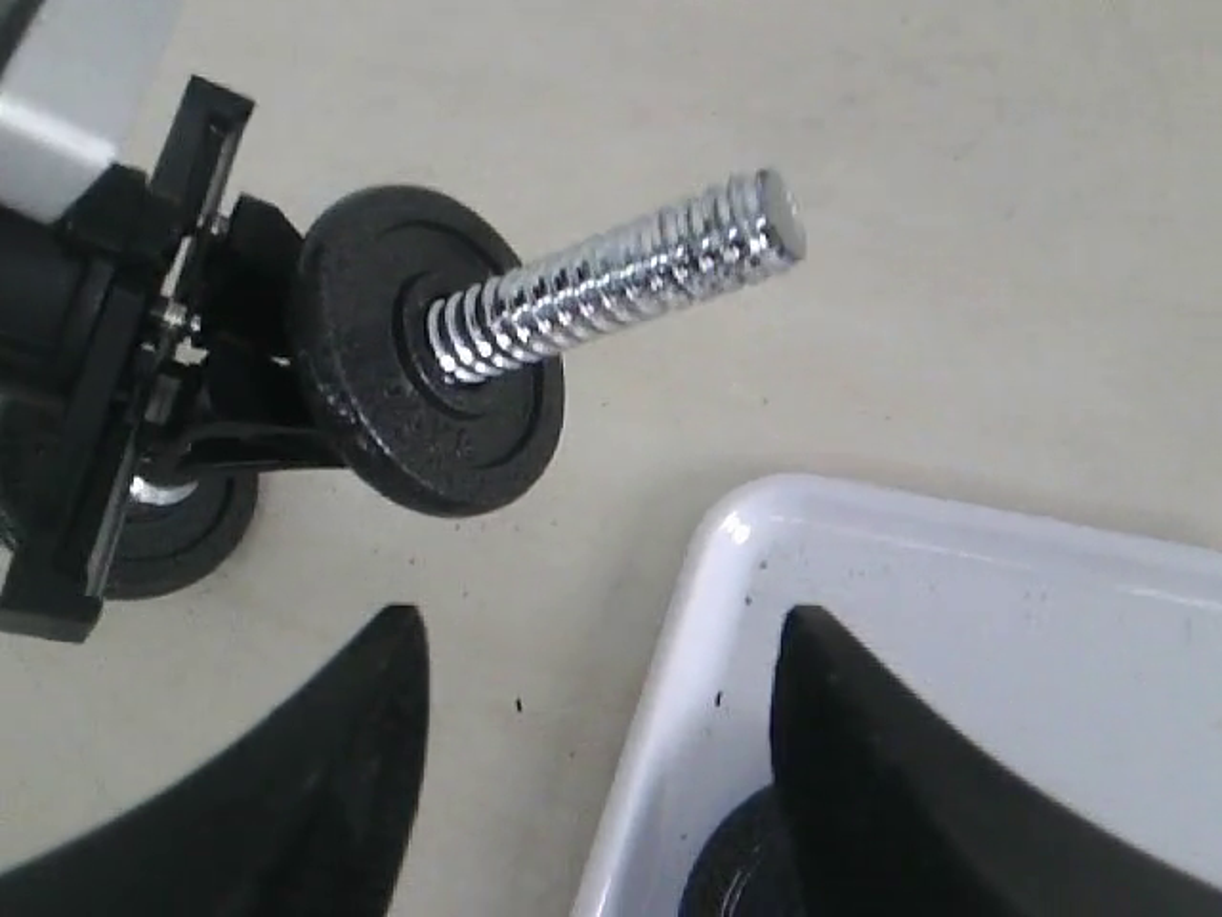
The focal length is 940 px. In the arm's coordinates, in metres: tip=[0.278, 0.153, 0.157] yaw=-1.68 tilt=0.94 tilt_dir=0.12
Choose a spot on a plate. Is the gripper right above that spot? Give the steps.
Plate: pixel (734, 868)
Going straight down, the gripper lands at: (765, 835)
Gap right in the image ≈ -0.009 m
Gap up in the image ≈ -0.007 m
Image right, in the arm's axes = (cos(yaw), sin(yaw)) = (cos(-1.68), sin(-1.68)) = (-0.109, -0.994)
Image up, in the arm's axes = (-sin(yaw), cos(yaw)) = (0.994, -0.109)
Move = gap right × image right + gap up × image up = -0.009 × (-0.109, -0.994) + (-0.007) × (0.994, -0.109) = (-0.006, 0.010) m
Goal = tip + move = (0.278, 0.153) + (-0.006, 0.010) = (0.272, 0.163) m
Distance to move = √((-0.006)² + 0.010²) = 0.012 m
Lined up (within 0.02 m)? 0.012 < 0.02, so yes
